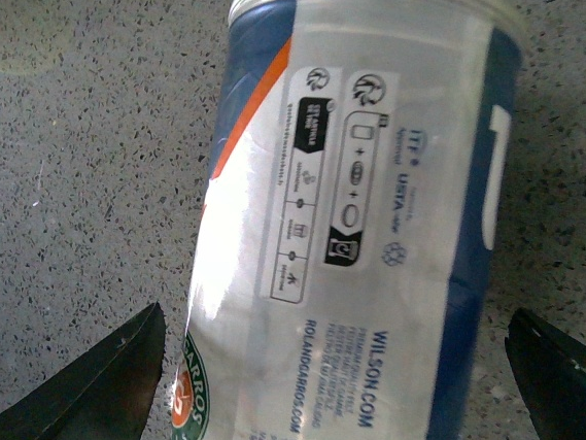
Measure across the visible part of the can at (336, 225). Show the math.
Real size ≈ 5.8 cm
Edge pixels: (205, 206), (491, 249)
Apparent size = √((491 - 205)² + (249 - 206)²) = 289 px
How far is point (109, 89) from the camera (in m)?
0.190
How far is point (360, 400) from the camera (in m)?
0.073
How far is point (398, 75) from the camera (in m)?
0.070
